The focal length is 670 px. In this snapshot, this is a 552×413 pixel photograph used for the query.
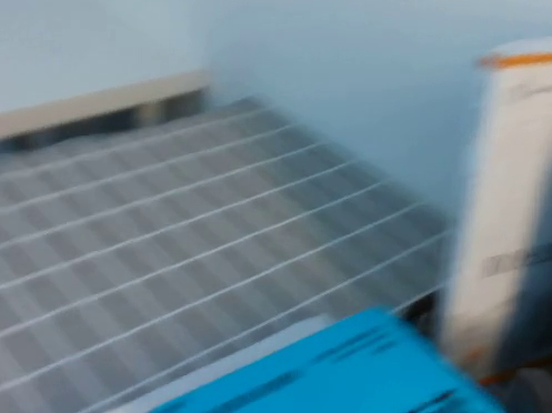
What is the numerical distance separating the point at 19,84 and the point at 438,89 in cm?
46.4

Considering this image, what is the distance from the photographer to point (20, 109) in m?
0.75

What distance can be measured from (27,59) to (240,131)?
0.28 m

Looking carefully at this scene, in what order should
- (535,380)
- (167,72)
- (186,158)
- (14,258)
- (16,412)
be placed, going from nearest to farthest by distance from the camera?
(535,380) → (16,412) → (14,258) → (186,158) → (167,72)

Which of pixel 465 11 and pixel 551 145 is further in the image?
pixel 465 11

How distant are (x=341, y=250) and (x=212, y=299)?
0.436ft

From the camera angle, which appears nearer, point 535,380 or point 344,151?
point 535,380

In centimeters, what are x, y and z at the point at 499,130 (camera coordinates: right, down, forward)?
(12.2, -4.1, 36.9)

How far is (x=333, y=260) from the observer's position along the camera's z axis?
0.59m

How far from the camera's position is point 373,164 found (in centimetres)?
72.0

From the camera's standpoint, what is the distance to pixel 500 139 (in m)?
0.37

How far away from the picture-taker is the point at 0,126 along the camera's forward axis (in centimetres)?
73.6

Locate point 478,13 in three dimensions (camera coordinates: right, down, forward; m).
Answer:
(0.179, -0.170, 0.605)

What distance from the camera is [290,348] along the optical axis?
1.268ft

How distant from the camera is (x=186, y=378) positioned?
1.519ft

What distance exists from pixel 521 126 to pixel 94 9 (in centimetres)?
70.5

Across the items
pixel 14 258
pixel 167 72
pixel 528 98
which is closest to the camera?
pixel 528 98

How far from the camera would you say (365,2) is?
0.69 m

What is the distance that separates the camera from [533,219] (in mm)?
421

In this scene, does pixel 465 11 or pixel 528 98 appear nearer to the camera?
pixel 528 98

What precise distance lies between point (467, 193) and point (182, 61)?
57.4 centimetres

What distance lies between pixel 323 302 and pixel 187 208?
0.16 m

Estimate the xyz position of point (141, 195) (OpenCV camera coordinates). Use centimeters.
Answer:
(-12.5, -1.0, 62.9)
